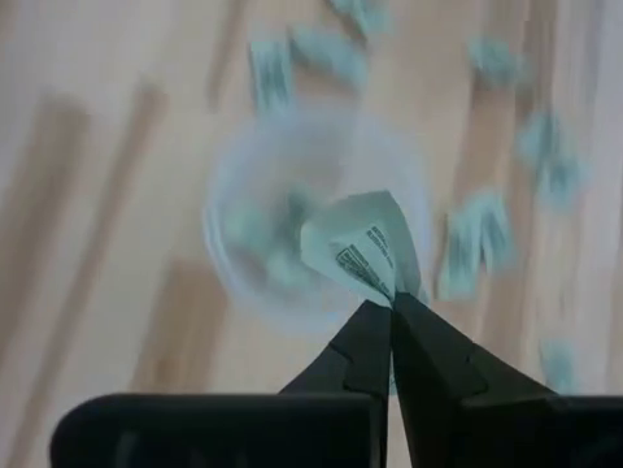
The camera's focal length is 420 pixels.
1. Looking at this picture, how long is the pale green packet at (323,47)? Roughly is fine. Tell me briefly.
It's 59 mm long.
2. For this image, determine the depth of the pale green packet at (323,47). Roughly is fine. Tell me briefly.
Maybe 293 mm.
